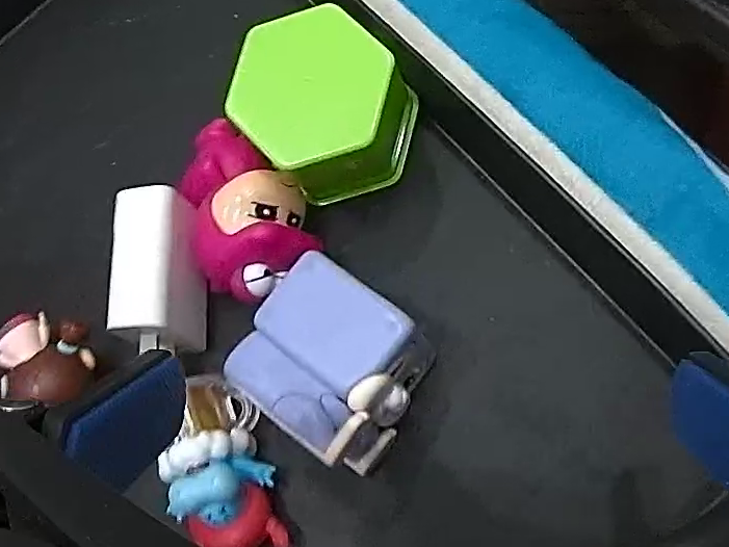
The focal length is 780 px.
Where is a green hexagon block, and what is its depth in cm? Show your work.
Position in the image: (312, 99)
Edge pixels: (266, 158), (386, 46)
Size in pixels = sqrt((386 - 266)^2 + (158 - 46)^2) = 164 px
Real size: about 4.8 cm
Distance = focal length * real size / size in pixels = 780 * 4.8 / 164 = 22.8 cm
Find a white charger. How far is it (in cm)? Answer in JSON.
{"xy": [151, 270], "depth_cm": 22.9}
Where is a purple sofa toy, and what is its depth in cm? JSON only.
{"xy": [317, 354], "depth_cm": 20.1}
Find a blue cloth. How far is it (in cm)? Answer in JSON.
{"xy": [562, 130], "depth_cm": 25.5}
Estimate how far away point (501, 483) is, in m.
0.220
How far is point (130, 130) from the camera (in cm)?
29.6
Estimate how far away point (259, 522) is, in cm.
21.3
